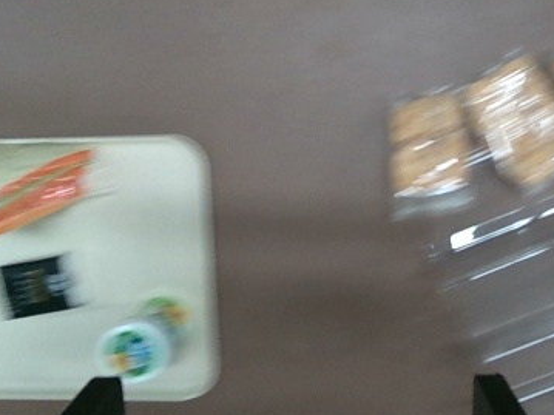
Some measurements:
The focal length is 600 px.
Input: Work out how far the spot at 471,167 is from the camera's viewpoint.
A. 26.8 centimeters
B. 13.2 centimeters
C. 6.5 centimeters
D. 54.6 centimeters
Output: D
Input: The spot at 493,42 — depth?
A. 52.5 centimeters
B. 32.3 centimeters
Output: A
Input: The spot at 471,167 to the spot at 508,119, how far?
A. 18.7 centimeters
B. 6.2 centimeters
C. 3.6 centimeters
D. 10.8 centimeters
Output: B
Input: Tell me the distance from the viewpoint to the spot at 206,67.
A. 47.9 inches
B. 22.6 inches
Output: B
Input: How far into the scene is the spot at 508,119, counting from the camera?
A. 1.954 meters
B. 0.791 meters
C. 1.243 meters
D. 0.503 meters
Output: D
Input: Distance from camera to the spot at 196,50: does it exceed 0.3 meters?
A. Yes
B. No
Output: A
